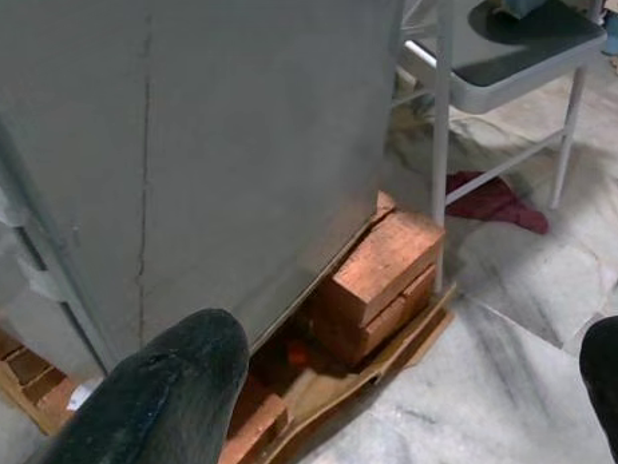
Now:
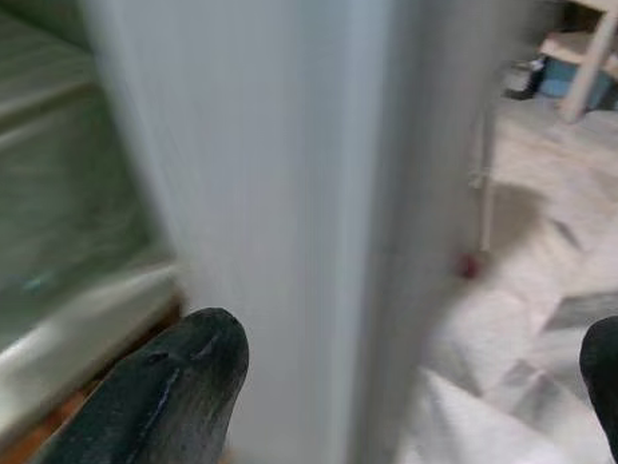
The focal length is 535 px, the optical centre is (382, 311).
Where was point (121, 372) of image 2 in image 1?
on the gripper
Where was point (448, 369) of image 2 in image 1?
[530, 320]
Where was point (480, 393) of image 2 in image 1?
[561, 344]
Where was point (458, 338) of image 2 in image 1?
[536, 292]
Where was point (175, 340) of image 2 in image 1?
on the gripper
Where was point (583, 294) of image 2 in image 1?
out of view
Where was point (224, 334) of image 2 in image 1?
on the gripper
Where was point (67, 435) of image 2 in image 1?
on the gripper
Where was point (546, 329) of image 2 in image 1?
out of view
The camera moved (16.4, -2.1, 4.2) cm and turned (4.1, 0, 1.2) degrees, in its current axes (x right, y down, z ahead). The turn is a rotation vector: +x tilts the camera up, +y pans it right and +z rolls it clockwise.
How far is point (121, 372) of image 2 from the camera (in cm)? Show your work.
Match in image 1: it moves with the camera, so can't triangulate
Depth ~ 7.2 cm
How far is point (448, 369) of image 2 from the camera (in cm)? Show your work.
Match in image 1: (530, 320)
Lens distortion: small
With the camera's turn undone = (530, 320) rotated by (-4.1, 0, -1.2) degrees = (531, 355)
Shift in x = 531 - 448 = 83 px
Pixels from centre = 531 - 382 = 149 px
Depth = (focal length * move right - pixels from centre * move ahead) / shift = (535 * 16.4 - 149 * 4.2) / 83 = (8774 - 625.8) / 83 = 8148.2 / 83 = 98.2 cm
